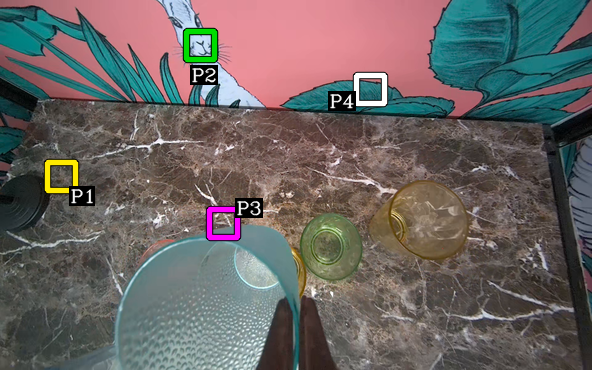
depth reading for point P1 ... 45.8 cm
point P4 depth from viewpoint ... 38.3 cm
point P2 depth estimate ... 34.1 cm
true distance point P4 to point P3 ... 36.1 cm
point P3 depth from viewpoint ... 39.7 cm
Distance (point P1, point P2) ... 42.4 cm
